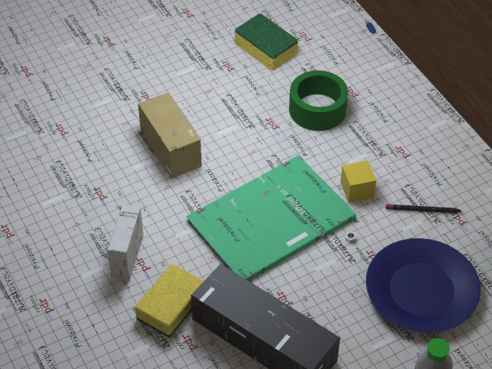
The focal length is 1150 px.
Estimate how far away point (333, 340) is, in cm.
165.4
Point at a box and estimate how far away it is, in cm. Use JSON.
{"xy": [125, 243], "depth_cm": 175.4}
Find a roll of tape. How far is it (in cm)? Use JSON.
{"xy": [322, 87], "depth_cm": 204.3}
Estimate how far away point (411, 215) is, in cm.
188.4
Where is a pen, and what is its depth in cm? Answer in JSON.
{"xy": [423, 208], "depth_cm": 188.3}
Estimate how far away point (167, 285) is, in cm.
175.3
